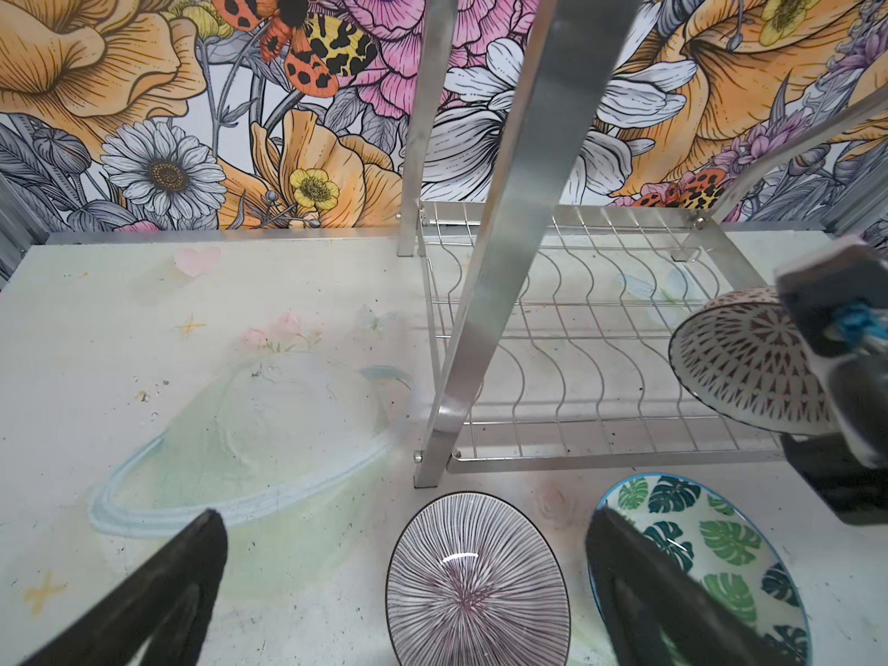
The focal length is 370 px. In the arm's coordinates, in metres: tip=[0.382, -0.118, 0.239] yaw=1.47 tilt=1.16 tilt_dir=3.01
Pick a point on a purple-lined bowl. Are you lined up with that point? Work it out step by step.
Purple-lined bowl: pixel (473, 583)
Where the gripper would land if lowered straight down: (385, 606)
Error right in the image ≈ 0.066 m
Error up in the image ≈ 0.016 m
Image right, in the arm's axes = (cos(yaw), sin(yaw)) = (cos(1.47), sin(1.47)) = (0.101, 0.995)
Image up, in the arm's axes = (-sin(yaw), cos(yaw)) = (-0.995, 0.101)
Move = error right × image right + error up × image up = 0.066 × (0.101, 0.995) + 0.016 × (-0.995, 0.101) = (-0.009, 0.067) m
Goal = tip + move = (0.382, -0.118) + (-0.009, 0.067) = (0.373, -0.051) m
Distance to move = √((-0.009)² + 0.067²) = 0.068 m
Lined up (within 0.02 m)? 0.068 ≥ 0.02, so no
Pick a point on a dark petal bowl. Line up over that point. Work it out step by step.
Dark petal bowl: pixel (743, 362)
Where the gripper would land if lowered straight down: (385, 606)
Error right in the image ≈ 0.277 m
Error up in the image ≈ 0.143 m
Image right, in the arm's axes = (cos(yaw), sin(yaw)) = (cos(1.47), sin(1.47)) = (0.101, 0.995)
Image up, in the arm's axes = (-sin(yaw), cos(yaw)) = (-0.995, 0.101)
Move = error right × image right + error up × image up = 0.277 × (0.101, 0.995) + 0.143 × (-0.995, 0.101) = (-0.114, 0.290) m
Goal = tip + move = (0.382, -0.118) + (-0.114, 0.290) = (0.268, 0.172) m
Distance to move = √((-0.114)² + 0.290²) = 0.312 m
Already lined up (within 0.02 m)? 0.312 ≥ 0.02, so no
